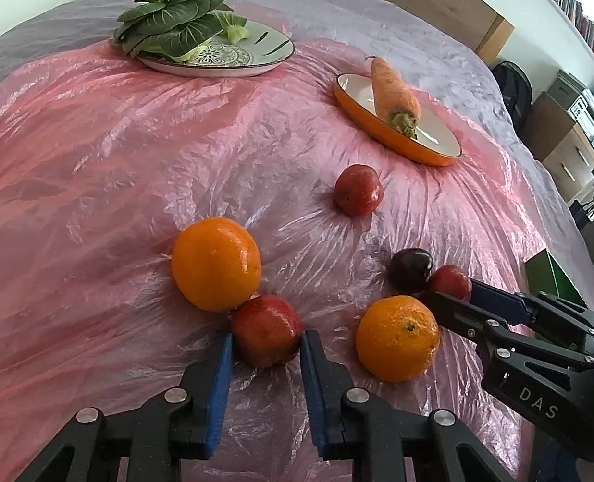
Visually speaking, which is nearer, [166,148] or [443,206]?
[166,148]

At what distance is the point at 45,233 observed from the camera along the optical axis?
0.10m

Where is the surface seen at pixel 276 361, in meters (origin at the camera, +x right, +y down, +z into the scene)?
(-0.008, 0.049, 0.114)

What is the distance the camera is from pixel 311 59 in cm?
33.7

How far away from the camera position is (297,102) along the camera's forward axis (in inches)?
9.77

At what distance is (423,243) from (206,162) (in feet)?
0.51

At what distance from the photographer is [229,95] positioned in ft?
0.68

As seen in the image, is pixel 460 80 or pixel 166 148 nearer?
pixel 166 148

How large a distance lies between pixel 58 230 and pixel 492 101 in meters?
1.37

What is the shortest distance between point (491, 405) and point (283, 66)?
1.258ft

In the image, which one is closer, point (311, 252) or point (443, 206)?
point (311, 252)

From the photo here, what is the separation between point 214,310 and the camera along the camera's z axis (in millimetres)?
119

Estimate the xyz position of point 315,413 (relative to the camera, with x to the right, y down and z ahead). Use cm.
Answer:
(0.6, 4.9, 7.5)

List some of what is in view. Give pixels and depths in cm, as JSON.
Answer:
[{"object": "big orange", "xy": [216, 263], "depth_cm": 11.3}, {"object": "pink plastic sheet", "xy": [69, 179], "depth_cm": 11.8}, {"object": "small red fruit", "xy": [266, 329], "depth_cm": 11.2}]

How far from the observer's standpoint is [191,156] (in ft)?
0.52

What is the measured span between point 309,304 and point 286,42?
32.9cm

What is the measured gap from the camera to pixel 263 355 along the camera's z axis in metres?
0.11

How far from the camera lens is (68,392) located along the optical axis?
0.248 feet
